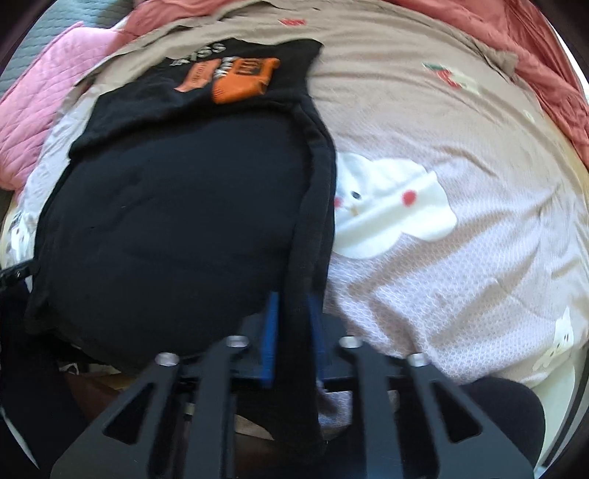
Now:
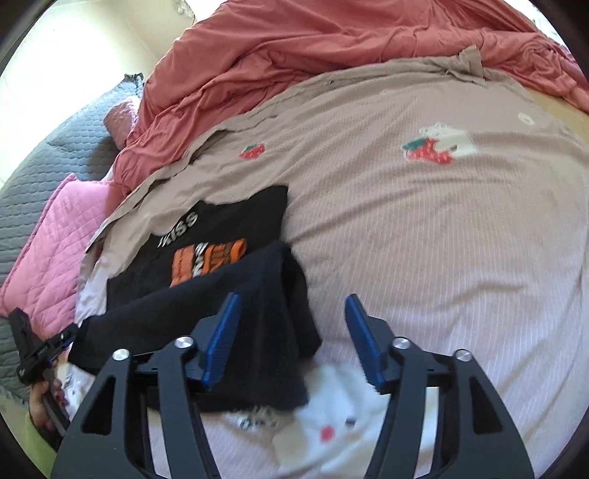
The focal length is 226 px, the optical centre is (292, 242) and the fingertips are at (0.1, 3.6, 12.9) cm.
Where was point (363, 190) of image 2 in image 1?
[386, 68]
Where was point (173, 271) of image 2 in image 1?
[188, 76]
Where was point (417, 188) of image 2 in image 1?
[428, 86]
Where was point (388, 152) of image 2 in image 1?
[412, 61]
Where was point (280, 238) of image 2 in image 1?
[310, 68]
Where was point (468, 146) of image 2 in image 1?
[475, 90]
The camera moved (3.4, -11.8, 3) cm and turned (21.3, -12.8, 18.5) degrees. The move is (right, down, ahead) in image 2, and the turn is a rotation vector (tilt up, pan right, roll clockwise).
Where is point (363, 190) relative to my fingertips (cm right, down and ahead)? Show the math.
Same point in image 1: (386, 68)
Lens distortion: too large to triangulate
Estimated depth ≈ 23.0 cm
Right of the camera ≈ 7.5 cm
Down from the camera ≈ -5.6 cm
Offset = (right, down, depth) - fingertips = (7.5, -5.6, 23.0) - (0.1, 3.6, 12.9) = (7.4, -9.2, 10.1) cm
If I closed now, would that point be between the fingertips? no
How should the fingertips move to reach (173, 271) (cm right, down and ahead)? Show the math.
Same point in image 1: (188, 76)
Lens distortion: too large to triangulate
Estimated depth ≈ 27.2 cm
Right of the camera ≈ -16.0 cm
Down from the camera ≈ 4.0 cm
Offset = (right, down, depth) - fingertips = (-16.0, 4.0, 27.2) - (0.1, 3.6, 12.9) = (-16.1, 0.4, 14.3) cm
If I closed now, would that point be between the fingertips? no
